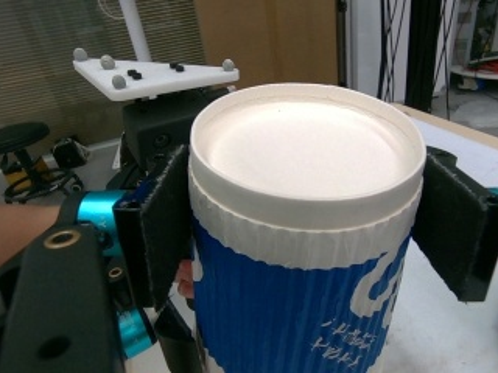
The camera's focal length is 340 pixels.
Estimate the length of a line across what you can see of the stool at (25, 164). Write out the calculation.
True size ≈ 42.9 cm
Edges: (3, 128), (44, 194)
Apparent size = √((44 - 3)² + (194 - 128)²) = 78 px
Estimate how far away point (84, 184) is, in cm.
203.7
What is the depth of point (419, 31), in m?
1.27
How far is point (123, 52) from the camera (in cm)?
191.0
